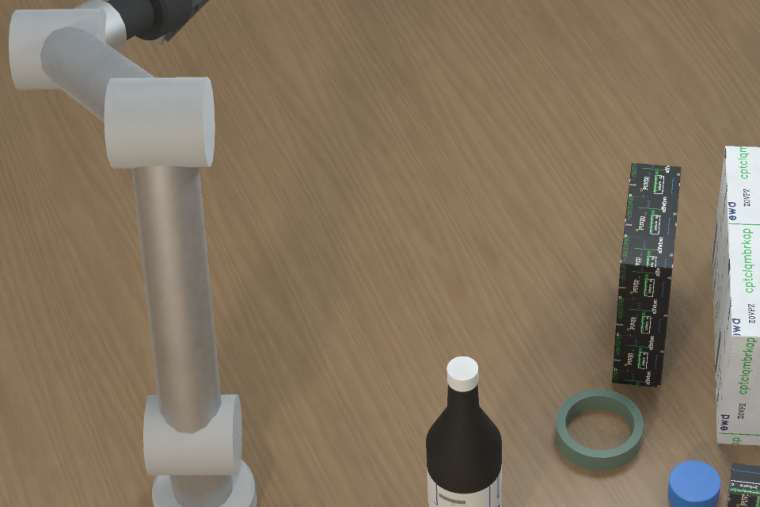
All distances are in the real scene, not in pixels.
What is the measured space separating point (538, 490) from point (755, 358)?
278 millimetres

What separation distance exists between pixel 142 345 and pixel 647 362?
1.930 feet

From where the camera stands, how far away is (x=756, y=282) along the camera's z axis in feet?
7.008

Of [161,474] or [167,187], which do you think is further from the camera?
[161,474]

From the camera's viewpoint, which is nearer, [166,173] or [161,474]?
[166,173]

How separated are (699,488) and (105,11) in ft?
2.676

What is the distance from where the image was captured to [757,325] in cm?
209.5

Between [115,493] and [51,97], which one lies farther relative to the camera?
[51,97]

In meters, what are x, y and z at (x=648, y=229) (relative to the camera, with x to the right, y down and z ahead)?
(0.290, -0.026, 2.171)

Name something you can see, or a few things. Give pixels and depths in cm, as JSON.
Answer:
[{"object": "box", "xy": [646, 274], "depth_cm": 214.5}]

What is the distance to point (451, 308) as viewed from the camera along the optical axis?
237.4cm

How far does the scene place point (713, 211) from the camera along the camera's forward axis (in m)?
2.464

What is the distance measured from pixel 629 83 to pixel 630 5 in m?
0.157

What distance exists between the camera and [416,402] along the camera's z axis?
89.78 inches

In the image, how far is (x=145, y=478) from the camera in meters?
2.223

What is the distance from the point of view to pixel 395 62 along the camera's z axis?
2672mm

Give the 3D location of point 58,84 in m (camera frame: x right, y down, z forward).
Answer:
(-0.330, -0.174, 2.064)

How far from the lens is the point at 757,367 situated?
6.959 ft
